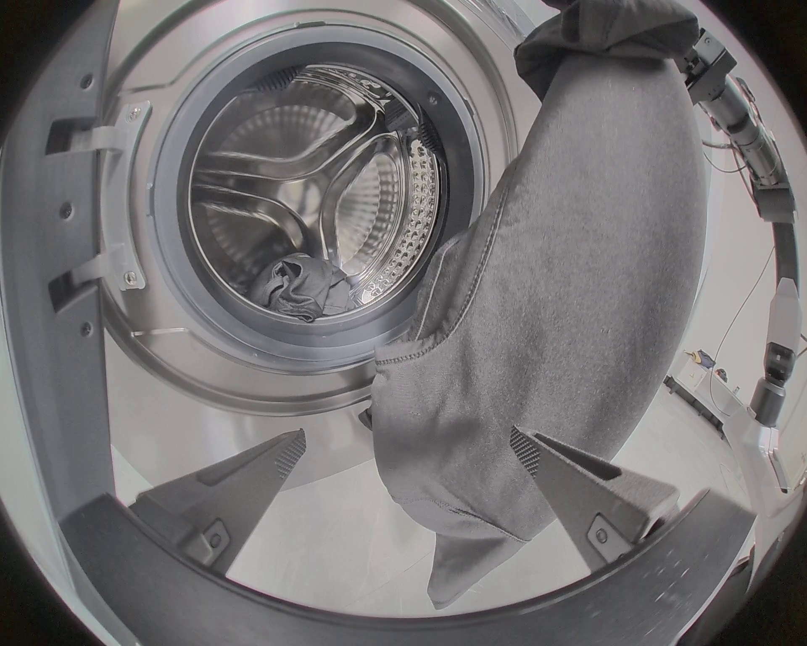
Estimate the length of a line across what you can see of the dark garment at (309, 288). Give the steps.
Physical span ≈ 15.6 cm
Edges: (259, 273), (349, 301)
Span in pixels = √((349 - 259)² + (301 - 273)²) = 94 px
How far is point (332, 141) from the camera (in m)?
0.343
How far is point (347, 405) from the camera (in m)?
0.283
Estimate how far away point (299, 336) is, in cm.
24.6
